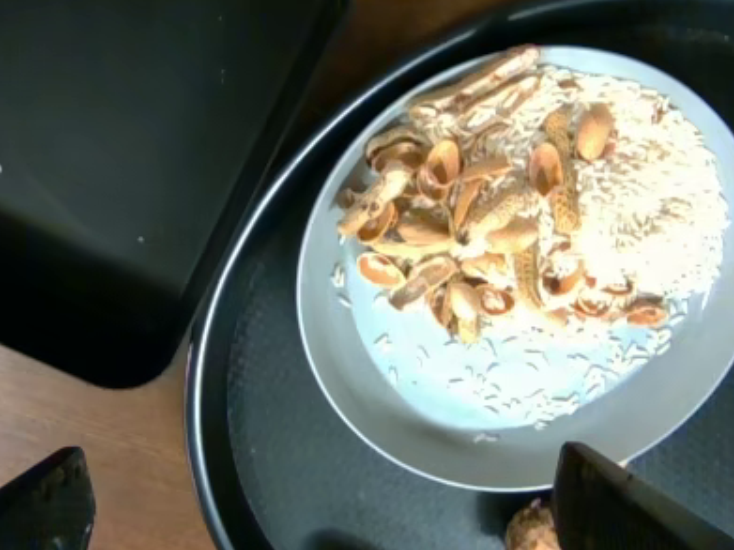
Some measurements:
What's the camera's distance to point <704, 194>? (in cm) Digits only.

25.5

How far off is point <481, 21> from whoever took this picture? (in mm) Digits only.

223

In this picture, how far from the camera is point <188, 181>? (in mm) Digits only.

246

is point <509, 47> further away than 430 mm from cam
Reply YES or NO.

NO

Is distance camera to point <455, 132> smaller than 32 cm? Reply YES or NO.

YES

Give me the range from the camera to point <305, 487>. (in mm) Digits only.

296

